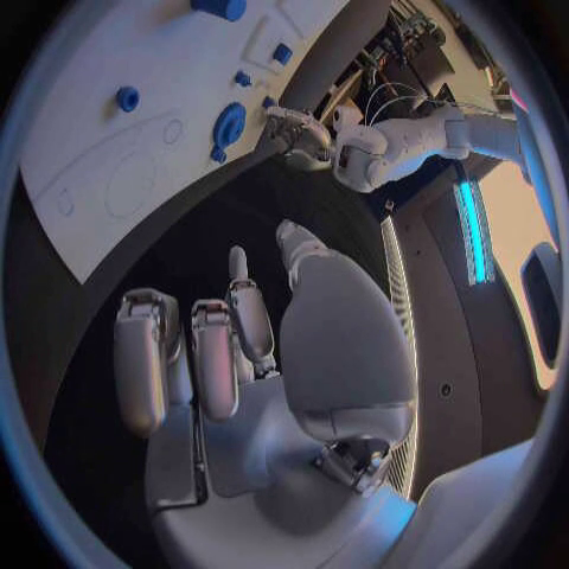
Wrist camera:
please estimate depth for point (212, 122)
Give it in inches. Around 6.5 inches.
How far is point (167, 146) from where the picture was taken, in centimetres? About 12.7 centimetres.
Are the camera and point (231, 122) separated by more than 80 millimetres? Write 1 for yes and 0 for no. 1
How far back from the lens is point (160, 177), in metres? Roughly 0.148 metres from the viewpoint.
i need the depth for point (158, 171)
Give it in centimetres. Its depth is about 13.8 centimetres.
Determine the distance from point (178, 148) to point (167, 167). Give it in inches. My estimate is 0.9 inches.
